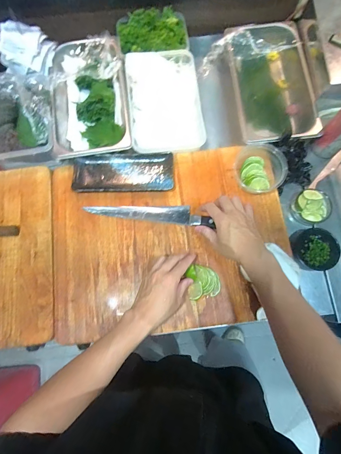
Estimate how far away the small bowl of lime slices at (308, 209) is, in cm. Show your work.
Edges: (290, 207), (331, 207)
Actual size ≈ 9.4 cm
Apparent size = 331 - 290 = 41 px
Focal length ≈ 260 px
Depth = focal length · actual size / apparent size = 260 · 9.4 / 41 = 59.6 cm
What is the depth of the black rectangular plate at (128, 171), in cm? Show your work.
Edges: (73, 172), (173, 171)
Actual size ≈ 22.1 cm
Apparent size = √((173 - 73)² + (172 - 171)²) = 100 px
Depth = focal length · actual size / apparent size = 260 · 22.1 / 100 = 57.5 cm
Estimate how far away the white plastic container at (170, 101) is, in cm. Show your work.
Edges: (167, 50), (167, 152)
Actual size ≈ 23.6 cm
Apparent size = 152 - 50 = 102 px
Depth = focal length · actual size / apparent size = 260 · 23.6 / 102 = 60.2 cm
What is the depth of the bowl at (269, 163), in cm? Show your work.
Edges: (235, 168), (287, 168)
Actual size ≈ 11.1 cm
Apparent size = 287 - 235 = 52 px
Depth = focal length · actual size / apparent size = 260 · 11.1 / 52 = 55.5 cm
